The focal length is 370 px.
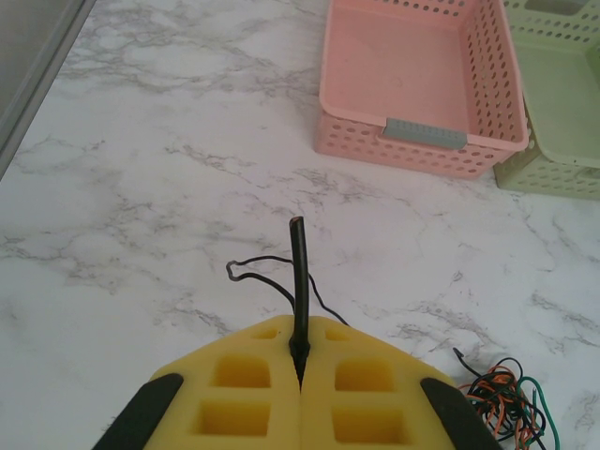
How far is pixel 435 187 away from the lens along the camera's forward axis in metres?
0.42

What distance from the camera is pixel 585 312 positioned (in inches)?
14.81

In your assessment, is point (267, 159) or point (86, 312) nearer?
point (86, 312)

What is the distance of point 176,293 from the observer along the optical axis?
0.33 meters

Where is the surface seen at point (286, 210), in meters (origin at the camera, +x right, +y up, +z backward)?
(-0.012, 0.014, -0.379)

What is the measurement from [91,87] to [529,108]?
0.48 metres

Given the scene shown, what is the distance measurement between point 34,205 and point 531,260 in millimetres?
510

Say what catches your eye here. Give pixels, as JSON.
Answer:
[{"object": "black strand", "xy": [298, 272]}]

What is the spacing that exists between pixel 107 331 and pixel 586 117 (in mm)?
633

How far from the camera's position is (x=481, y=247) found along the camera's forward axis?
0.39 m

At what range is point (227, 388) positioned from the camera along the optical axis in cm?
6.2

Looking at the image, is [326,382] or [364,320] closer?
[326,382]

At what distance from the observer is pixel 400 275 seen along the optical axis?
1.201 ft

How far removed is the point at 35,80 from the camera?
1.346 feet

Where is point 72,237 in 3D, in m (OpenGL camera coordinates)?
(-0.210, -0.012, -0.337)

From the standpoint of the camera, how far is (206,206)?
1.210 feet

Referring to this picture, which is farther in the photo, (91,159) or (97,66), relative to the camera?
(97,66)

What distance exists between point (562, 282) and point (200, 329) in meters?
0.38
